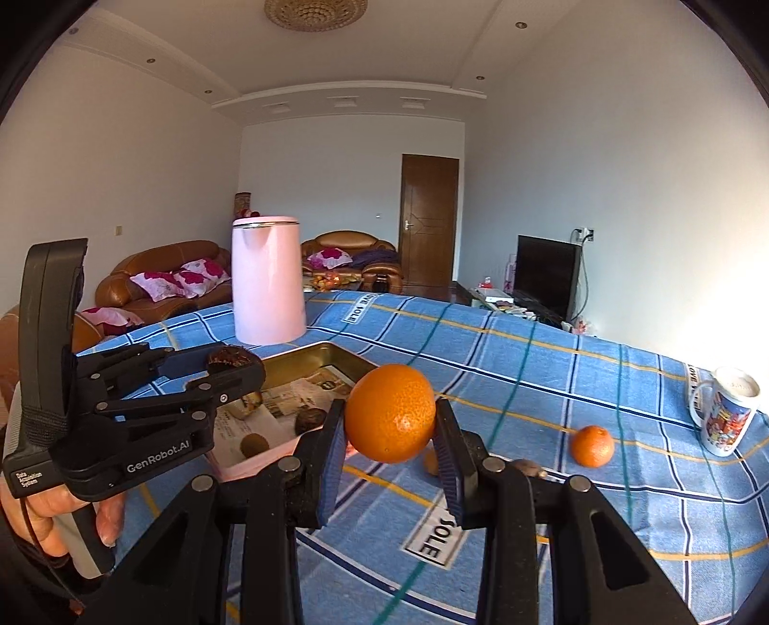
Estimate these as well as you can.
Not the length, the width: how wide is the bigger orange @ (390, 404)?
0.033 m.
